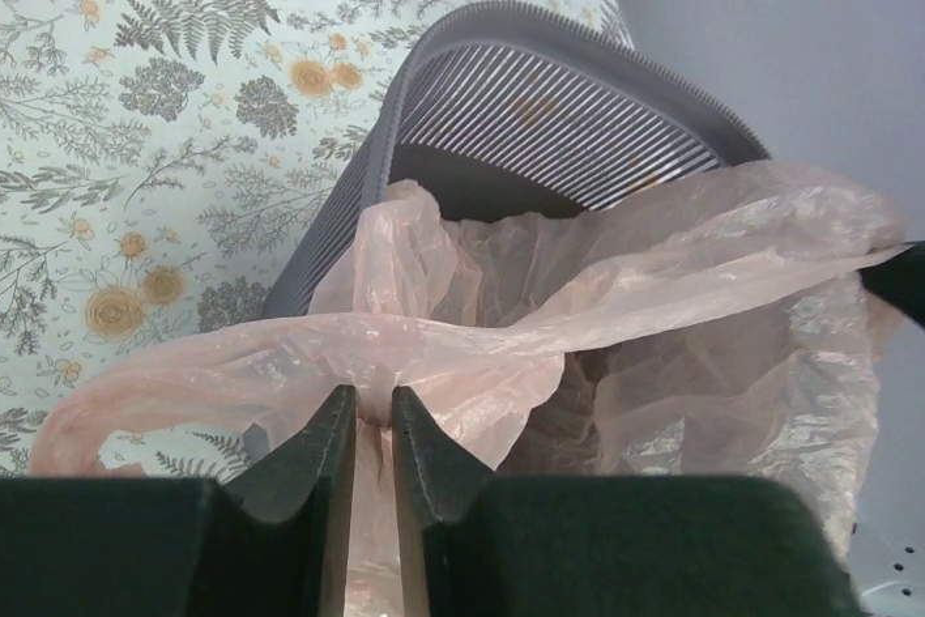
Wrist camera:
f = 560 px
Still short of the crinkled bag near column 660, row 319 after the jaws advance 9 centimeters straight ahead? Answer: no
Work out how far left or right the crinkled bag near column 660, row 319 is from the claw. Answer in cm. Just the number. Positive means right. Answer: +10.0
